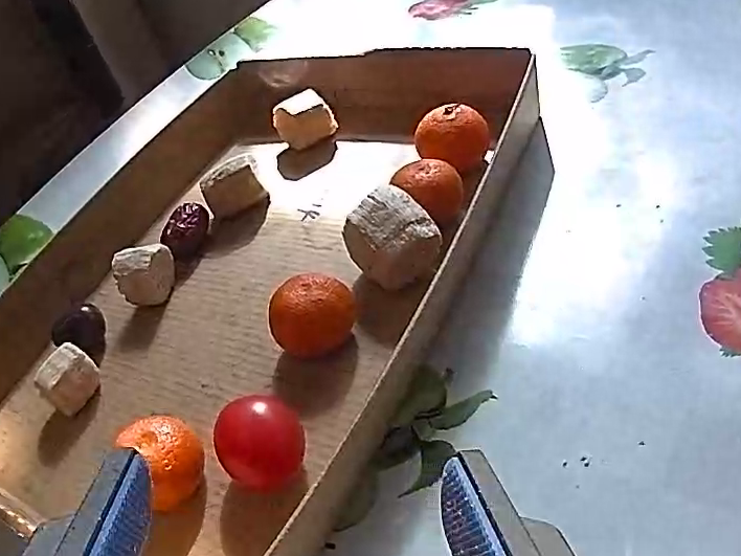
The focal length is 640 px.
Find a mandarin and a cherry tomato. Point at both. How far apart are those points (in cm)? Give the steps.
Mandarin: pixel (165, 457), depth ≈ 20.5 cm
Cherry tomato: pixel (259, 441), depth ≈ 19.8 cm
Offset in the image plane ≈ 3.2 cm
Depth offset = 20.5 − 19.8 = 0.7 cm
Straight-line distance = √(offset in the image plane² + depth offset²) = √(3.2² + 0.7²) = 3.3 cm
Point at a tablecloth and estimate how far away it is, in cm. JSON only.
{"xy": [618, 324], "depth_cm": 20.8}
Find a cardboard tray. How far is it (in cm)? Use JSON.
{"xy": [497, 187], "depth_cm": 25.7}
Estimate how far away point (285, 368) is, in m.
0.247
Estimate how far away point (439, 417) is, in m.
0.210
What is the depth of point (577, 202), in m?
0.258
